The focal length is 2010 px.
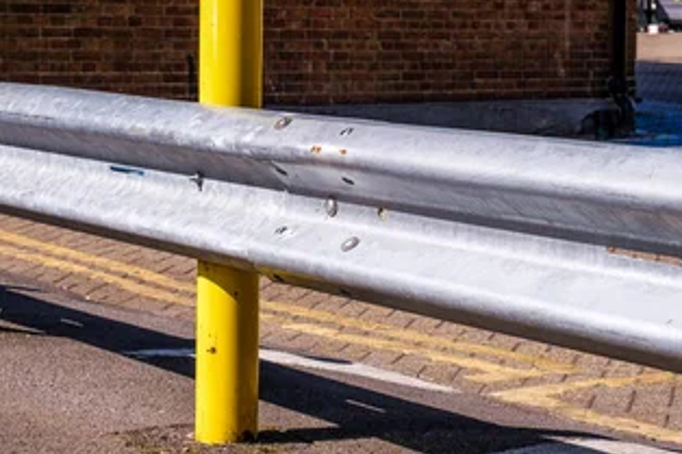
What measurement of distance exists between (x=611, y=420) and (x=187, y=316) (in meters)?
2.21

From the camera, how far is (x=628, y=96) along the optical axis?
1714 centimetres

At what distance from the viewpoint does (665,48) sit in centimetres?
3458

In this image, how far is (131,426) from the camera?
538cm

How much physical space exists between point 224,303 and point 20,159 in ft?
3.72

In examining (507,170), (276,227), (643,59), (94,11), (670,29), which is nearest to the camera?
(507,170)

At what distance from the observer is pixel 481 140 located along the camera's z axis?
407 centimetres

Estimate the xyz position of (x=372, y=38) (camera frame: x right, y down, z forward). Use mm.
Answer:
(244, -1464, 15536)

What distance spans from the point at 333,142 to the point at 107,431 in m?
1.23

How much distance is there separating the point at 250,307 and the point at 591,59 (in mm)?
12126

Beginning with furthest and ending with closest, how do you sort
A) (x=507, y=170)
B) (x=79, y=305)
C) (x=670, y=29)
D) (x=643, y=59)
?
(x=670, y=29) > (x=643, y=59) > (x=79, y=305) > (x=507, y=170)

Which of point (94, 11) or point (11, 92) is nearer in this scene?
point (11, 92)

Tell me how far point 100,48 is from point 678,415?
833 cm

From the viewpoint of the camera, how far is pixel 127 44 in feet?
47.1

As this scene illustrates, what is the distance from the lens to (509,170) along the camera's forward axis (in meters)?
3.93

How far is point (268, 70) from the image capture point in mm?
14813

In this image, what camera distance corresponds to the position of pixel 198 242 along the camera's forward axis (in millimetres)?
5035

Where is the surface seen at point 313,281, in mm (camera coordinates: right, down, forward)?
(-63, 126, 4667)

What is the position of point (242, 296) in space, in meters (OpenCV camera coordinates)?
(-0.25, 0.18, 5.12)

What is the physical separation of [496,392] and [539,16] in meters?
9.98

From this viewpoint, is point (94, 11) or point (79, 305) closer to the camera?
point (79, 305)

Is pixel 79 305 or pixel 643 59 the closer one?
pixel 79 305

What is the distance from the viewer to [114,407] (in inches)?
222
